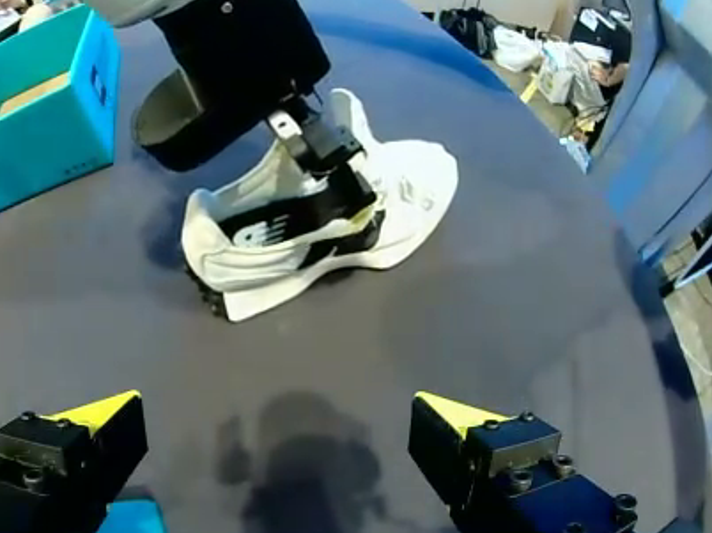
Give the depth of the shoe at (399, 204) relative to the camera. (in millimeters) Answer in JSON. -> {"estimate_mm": 339}
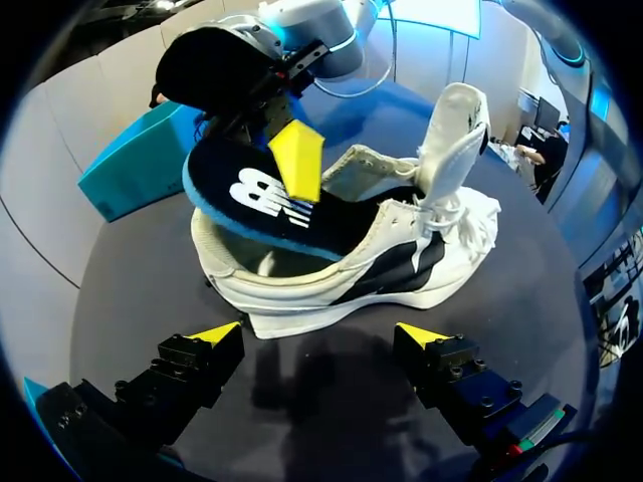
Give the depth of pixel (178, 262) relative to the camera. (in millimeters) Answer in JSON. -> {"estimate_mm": 232}
